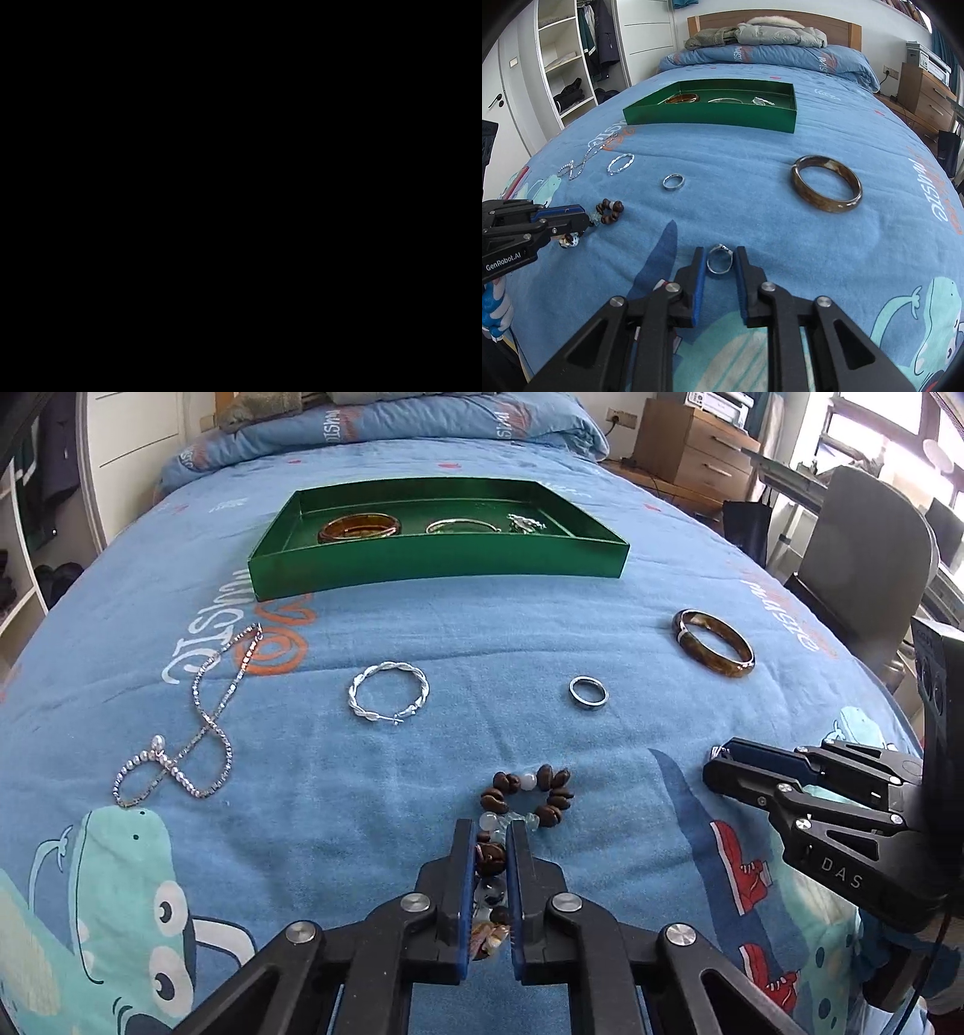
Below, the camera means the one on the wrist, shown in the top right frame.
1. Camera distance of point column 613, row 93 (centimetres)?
121.5 centimetres
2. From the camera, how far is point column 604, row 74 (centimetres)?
103.8 centimetres
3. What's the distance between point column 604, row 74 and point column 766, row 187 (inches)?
67.2 inches
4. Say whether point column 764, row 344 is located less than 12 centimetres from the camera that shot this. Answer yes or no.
yes
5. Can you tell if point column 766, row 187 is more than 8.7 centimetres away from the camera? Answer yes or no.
yes
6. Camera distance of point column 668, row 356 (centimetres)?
4.3 centimetres
